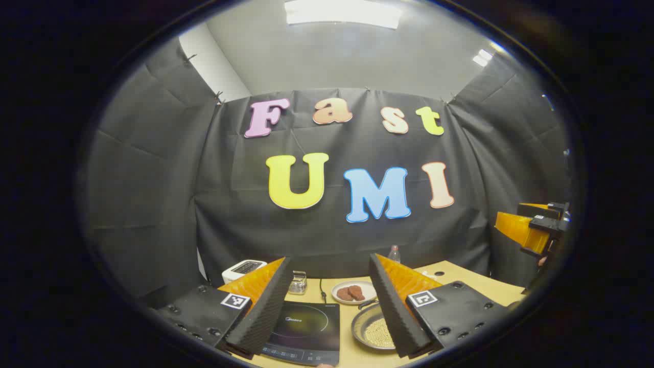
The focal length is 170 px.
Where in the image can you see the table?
(461, 275)

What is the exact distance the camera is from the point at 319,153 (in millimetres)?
924

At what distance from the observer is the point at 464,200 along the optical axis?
78.3 centimetres

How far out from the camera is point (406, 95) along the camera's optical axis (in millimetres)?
1048

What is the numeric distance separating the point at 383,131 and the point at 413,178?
0.394 m

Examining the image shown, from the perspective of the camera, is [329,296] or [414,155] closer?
[329,296]

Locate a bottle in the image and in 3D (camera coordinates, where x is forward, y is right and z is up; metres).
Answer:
[394,253], at (0.655, 0.311, -0.350)

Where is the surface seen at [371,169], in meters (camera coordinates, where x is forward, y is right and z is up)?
(0.904, 0.252, 0.112)

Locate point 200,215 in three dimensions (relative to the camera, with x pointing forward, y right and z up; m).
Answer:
(0.777, -0.787, -0.202)

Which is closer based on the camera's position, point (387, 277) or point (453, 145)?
point (387, 277)

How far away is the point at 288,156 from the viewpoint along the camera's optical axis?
0.907 m

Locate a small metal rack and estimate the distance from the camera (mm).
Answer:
[298,282], 615 mm

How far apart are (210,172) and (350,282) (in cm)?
108.1

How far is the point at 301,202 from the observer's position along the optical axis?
847 millimetres

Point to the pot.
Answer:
[370,329]

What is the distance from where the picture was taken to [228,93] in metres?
1.667

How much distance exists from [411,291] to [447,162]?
113.3 centimetres

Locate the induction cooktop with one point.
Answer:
(306,332)

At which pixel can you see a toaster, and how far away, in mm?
(242, 268), 540 mm

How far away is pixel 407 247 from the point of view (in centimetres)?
77.5

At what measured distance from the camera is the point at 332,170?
0.904 metres

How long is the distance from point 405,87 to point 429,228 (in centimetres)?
249.1
